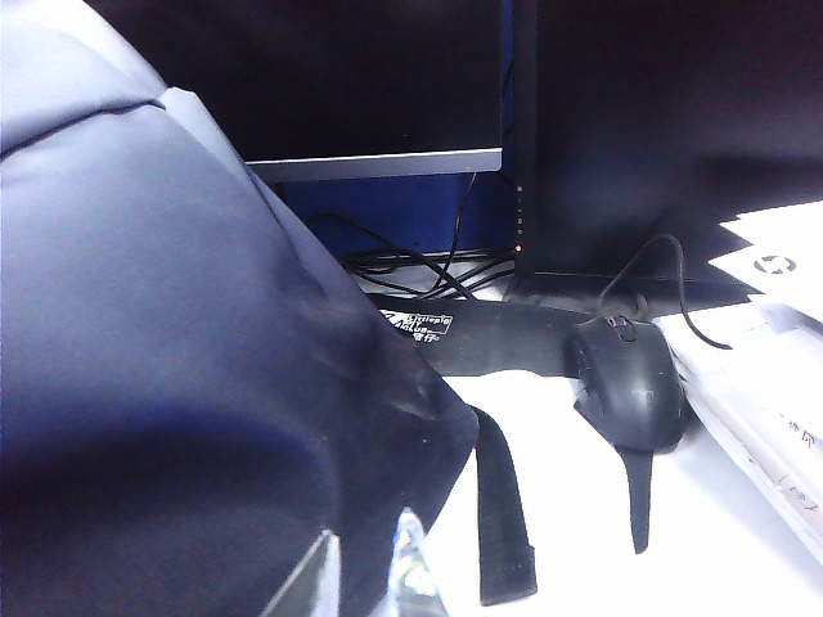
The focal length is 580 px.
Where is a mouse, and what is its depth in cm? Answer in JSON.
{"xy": [633, 399], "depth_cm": 36.0}
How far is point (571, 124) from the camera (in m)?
0.45
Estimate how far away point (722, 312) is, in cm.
43.5
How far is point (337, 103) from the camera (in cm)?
42.6
